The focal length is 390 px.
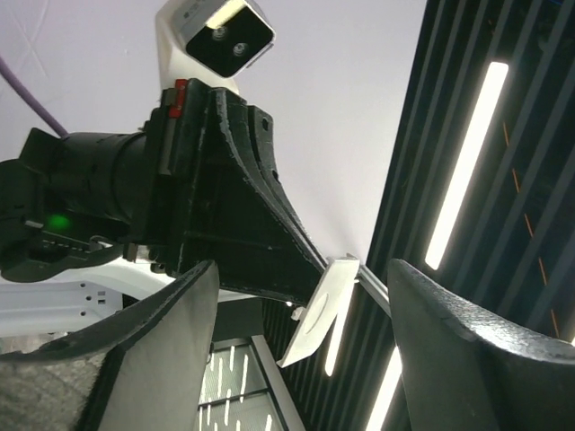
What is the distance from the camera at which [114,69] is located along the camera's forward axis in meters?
0.631

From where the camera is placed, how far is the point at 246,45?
0.226 m

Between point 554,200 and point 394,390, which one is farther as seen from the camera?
point 394,390

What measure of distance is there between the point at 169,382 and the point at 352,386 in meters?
3.843

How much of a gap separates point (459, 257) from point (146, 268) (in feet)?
8.202

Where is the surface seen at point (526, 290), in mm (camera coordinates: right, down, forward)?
(1364, 429, 2141)

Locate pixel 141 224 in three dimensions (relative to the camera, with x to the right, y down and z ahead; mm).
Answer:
(-71, 5, 194)

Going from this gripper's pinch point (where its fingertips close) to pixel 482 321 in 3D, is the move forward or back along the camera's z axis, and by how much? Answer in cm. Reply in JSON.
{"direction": "back", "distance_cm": 6.5}

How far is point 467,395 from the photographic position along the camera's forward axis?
7.2 cm

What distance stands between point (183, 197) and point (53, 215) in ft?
0.403

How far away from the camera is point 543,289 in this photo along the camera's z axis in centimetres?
205.0

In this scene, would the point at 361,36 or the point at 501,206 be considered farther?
the point at 501,206

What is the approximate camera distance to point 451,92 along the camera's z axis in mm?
2501

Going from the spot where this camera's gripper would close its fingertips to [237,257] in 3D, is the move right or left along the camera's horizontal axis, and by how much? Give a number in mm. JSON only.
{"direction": "left", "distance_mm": 30}

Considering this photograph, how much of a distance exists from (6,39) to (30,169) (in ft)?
1.423

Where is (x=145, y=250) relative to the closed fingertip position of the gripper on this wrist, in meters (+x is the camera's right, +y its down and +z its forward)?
(-0.075, -0.002, 0.046)

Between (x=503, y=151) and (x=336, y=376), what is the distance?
8.726 ft

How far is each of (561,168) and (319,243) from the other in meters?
1.762

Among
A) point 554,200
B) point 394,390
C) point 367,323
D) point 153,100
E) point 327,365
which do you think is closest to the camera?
point 153,100

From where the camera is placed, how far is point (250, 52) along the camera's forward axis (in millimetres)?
231

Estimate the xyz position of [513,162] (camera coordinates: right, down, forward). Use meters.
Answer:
(1.279, -0.303, 2.127)

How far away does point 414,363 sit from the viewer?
10.7cm

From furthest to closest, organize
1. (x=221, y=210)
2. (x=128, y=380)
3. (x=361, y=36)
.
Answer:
(x=361, y=36), (x=221, y=210), (x=128, y=380)

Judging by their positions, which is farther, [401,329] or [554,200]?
[554,200]

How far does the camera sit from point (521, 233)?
7.121ft

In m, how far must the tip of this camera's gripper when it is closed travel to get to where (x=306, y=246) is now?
0.037

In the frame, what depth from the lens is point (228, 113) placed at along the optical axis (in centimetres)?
20.2
